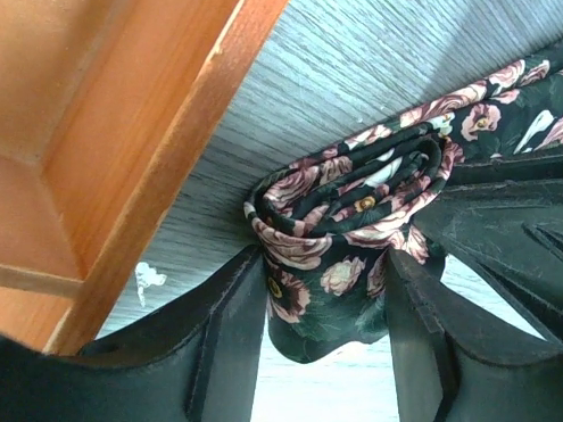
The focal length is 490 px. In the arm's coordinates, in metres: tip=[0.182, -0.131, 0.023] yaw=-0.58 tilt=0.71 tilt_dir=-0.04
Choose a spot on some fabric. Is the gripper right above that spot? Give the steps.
Fabric: pixel (330, 211)
Going straight down, the gripper lands at: (323, 258)
Offset right in the image: about 0.002 m
Offset up in the image: about 0.016 m
Image right, in the arm's axes = (cos(yaw), sin(yaw)) = (cos(-0.58), sin(-0.58)) = (0.836, -0.548)
Image up, in the arm's axes = (-sin(yaw), cos(yaw)) = (0.548, 0.836)
Move = offset right * image right + offset up * image up = 0.002 * (0.836, -0.548) + 0.016 * (0.548, 0.836) = (0.010, 0.012) m
New position = tip + move = (0.182, -0.131) + (0.010, 0.012) = (0.192, -0.119) m
Distance to move = sqrt(0.010^2 + 0.012^2) = 0.016 m
Lined up (within 0.02 m)? 0.016 < 0.02, so yes
